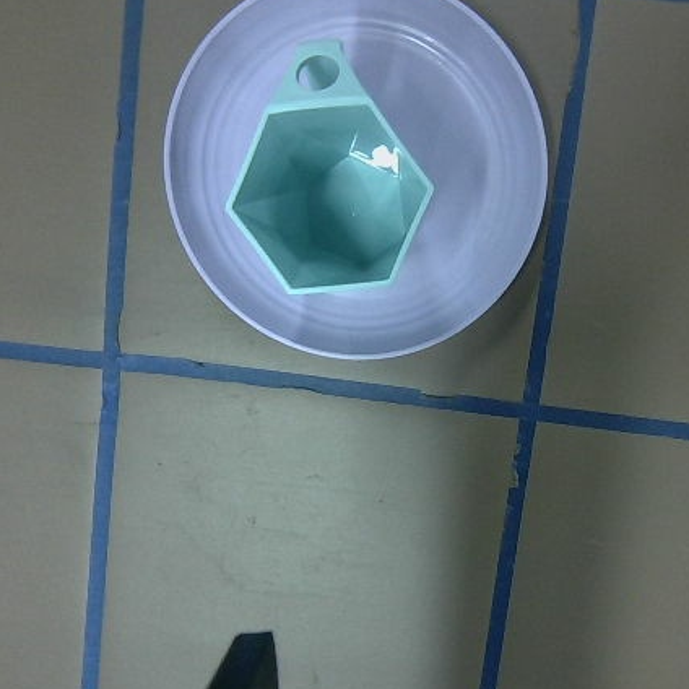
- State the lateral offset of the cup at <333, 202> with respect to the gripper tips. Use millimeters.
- left 75 millimeters
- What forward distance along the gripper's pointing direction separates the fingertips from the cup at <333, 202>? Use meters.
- approximately 0.270 meters
